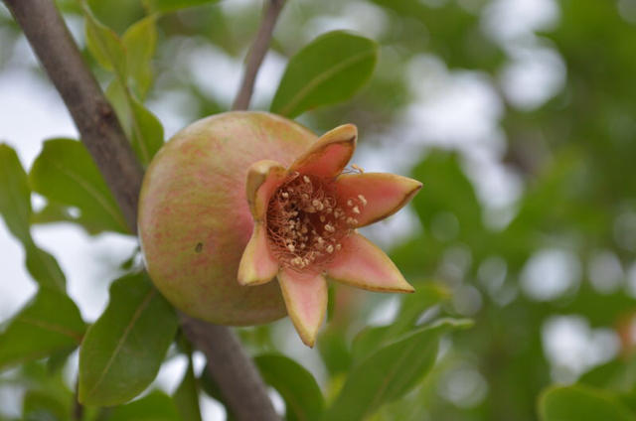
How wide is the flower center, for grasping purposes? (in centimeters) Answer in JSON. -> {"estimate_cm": 2.2}
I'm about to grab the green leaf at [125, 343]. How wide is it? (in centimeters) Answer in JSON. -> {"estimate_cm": 2.1}
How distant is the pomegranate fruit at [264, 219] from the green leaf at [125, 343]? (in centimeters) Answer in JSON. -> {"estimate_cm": 6.0}
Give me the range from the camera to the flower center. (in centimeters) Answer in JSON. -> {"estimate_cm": 29.8}
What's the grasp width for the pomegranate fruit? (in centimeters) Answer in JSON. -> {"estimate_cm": 5.2}
